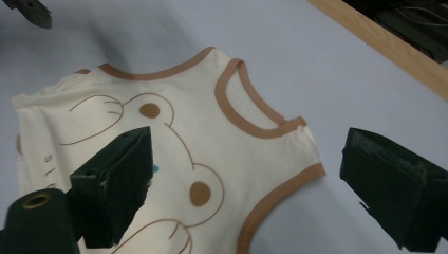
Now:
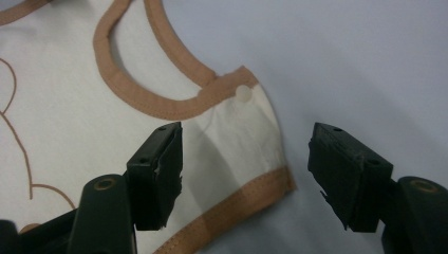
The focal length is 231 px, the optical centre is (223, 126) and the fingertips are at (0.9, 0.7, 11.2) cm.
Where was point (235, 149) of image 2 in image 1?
[299, 154]
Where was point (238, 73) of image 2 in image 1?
[298, 119]
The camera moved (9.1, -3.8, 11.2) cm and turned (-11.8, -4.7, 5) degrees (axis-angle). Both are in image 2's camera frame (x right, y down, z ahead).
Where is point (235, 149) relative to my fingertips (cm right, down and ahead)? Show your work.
Match in image 1: (299, 154)
Lens distortion: small
Corrected for the turn = (299, 154) rotated by (11.8, 4.7, -5) degrees = (321, 99)
Parallax in x = 321 - 235 = 86 px
Pixels from centre = 321 - 223 = 98 px
Depth = (focal length * move right - pixels from centre * move ahead) / parallax = (231 * 9.1 - 98 * 11.2) / 86 = (2102.1 - 1097.6) / 86 = 1004.5 / 86 = 11.7 cm
Right of the camera = (x - centre x) * depth / focal length = (235 - 223) * 11.7 / 231 = 0.6 cm
Down from the camera = (y - centre y) * depth / focal length = (149 - 126) * 11.7 / 231 = 1.2 cm
Offset = (right, down, depth) - fingertips = (0.6, 1.2, 11.7) - (0.9, 0.7, 11.2) = (-0.3, 0.5, 0.5) cm
Would closing now pinch that exact spot? yes
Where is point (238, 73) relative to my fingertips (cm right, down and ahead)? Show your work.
Match in image 1: (298, 119)
Lens distortion: small
Corrected for the turn = (298, 119) rotated by (11.8, 4.7, -5) degrees = (319, 62)
Parallax in x = 319 - 238 = 81 px
Pixels from centre = 319 - 223 = 96 px
Depth = (focal length * move right - pixels from centre * move ahead) / parallax = (231 * 9.1 - 96 * 11.2) / 81 = (2102.1 - 1075.2) / 81 = 1026.9 / 81 = 12.7 cm
Right of the camera = (x - centre x) * depth / focal length = (238 - 223) * 12.7 / 231 = 0.8 cm
Down from the camera = (y - centre y) * depth / focal length = (73 - 126) * 12.7 / 231 = -2.9 cm
Offset = (right, down, depth) - fingertips = (0.8, -2.9, 12.7) - (0.9, 0.7, 11.2) = (-0.1, -3.6, 1.5) cm
Would closing now pinch that exact spot? no
